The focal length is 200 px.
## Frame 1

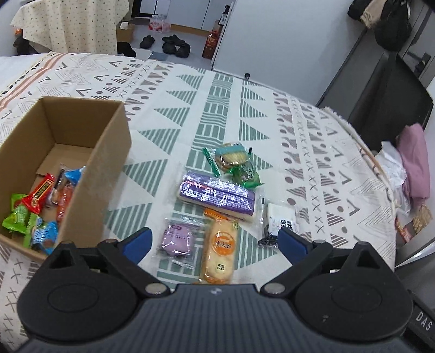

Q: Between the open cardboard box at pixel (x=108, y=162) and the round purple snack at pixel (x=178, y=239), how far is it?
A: 4.6 inches
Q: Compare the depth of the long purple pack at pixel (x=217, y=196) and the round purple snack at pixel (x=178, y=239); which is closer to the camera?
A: the round purple snack
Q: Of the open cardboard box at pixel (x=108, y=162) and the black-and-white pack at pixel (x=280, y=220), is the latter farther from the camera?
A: yes
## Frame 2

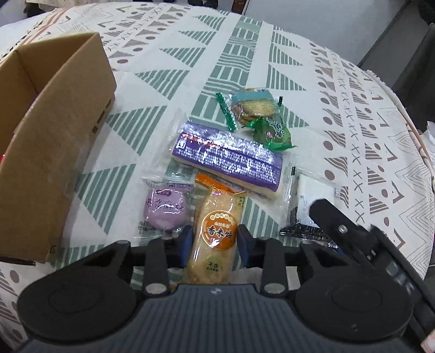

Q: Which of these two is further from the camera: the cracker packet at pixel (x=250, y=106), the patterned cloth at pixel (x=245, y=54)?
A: the patterned cloth
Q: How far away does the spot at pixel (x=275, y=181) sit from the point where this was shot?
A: 7.0 inches
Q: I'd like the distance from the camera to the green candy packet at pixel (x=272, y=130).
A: 7.9 inches
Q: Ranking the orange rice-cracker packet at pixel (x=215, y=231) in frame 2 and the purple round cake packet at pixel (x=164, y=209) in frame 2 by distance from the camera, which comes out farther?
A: the purple round cake packet
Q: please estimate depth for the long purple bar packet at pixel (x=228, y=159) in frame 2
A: 7.0 inches
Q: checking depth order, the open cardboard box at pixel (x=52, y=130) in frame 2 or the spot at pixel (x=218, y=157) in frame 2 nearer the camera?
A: the open cardboard box at pixel (x=52, y=130) in frame 2
